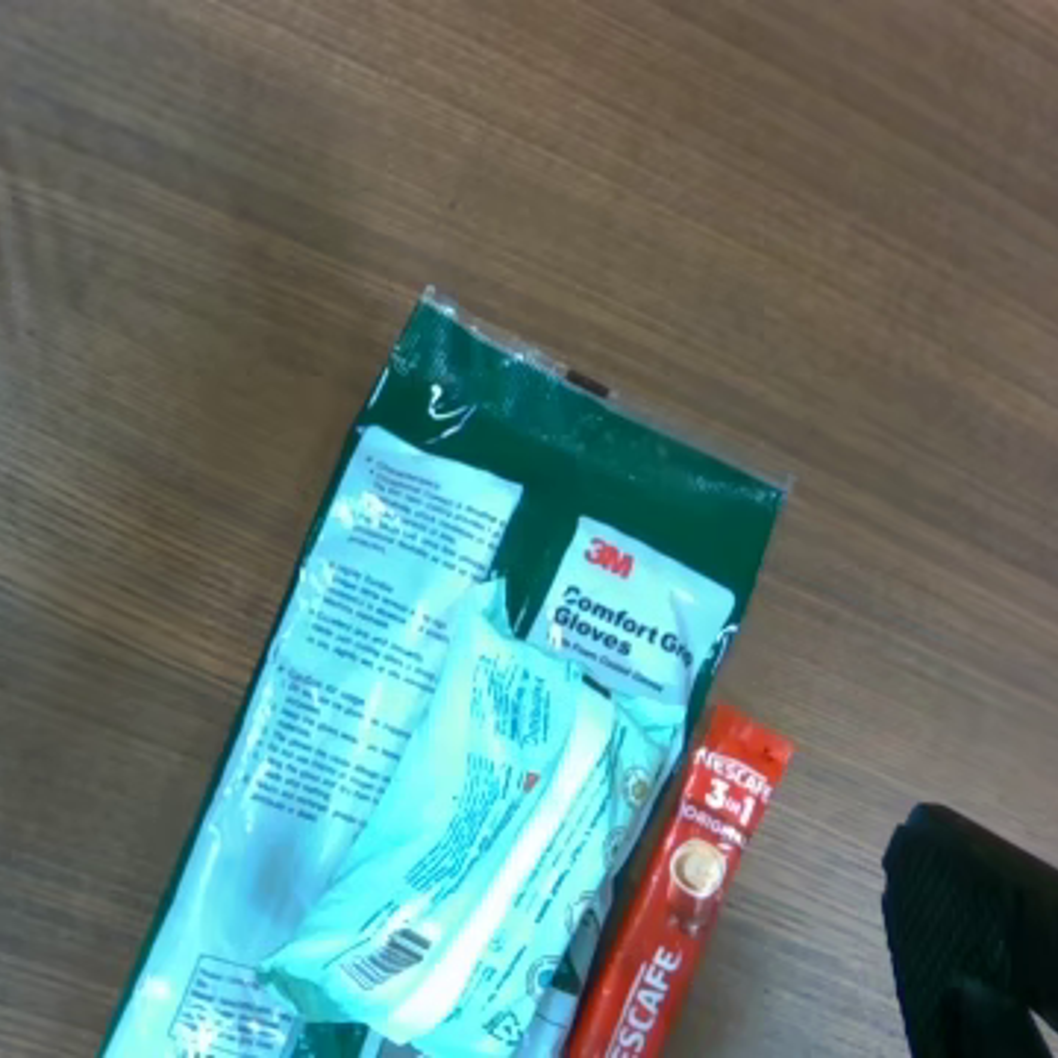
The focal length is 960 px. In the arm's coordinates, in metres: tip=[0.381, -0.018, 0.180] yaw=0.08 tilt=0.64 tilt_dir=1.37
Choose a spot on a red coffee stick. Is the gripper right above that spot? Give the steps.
Red coffee stick: pixel (736, 765)
Going straight down, the gripper lands at: (260, 745)
Gap right in the image ≈ 0.150 m
Gap up in the image ≈ -0.008 m
Image right, in the arm's axes = (cos(yaw), sin(yaw)) = (cos(0.08), sin(0.08)) = (0.997, 0.080)
Image up, in the arm's axes = (-sin(yaw), cos(yaw)) = (-0.080, 0.997)
Move = gap right · image right + gap up · image up = 0.150 · (0.997, 0.080) + (-0.008) · (-0.080, 0.997) = (0.150, 0.004) m
New position = tip + move = (0.381, -0.018) + (0.150, 0.004) = (0.531, -0.014) m
Length of the move = √(0.150² + 0.004²) = 0.150 m
Lined up (within 0.02 m)? 0.150 ≥ 0.02, so no
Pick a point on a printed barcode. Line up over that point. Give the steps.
Printed barcode: pixel (371, 971)
Going straight down, the gripper lands at: (260, 745)
Gap right in the image ≈ 0.028 m
Gap up in the image ≈ -0.054 m
Image right, in the arm's axes = (cos(yaw), sin(yaw)) = (cos(0.08), sin(0.08)) = (0.997, 0.080)
Image up, in the arm's axes = (-sin(yaw), cos(yaw)) = (-0.080, 0.997)
Move = gap right · image right + gap up · image up = 0.028 · (0.997, 0.080) + (-0.054) · (-0.080, 0.997) = (0.032, -0.052) m
New position = tip + move = (0.381, -0.018) + (0.032, -0.052) = (0.413, -0.070) m
Length of the move = √(0.032² + (-0.052)²) = 0.061 m
Lined up before moving (within 0.02 m)? 0.061 ≥ 0.02, so no
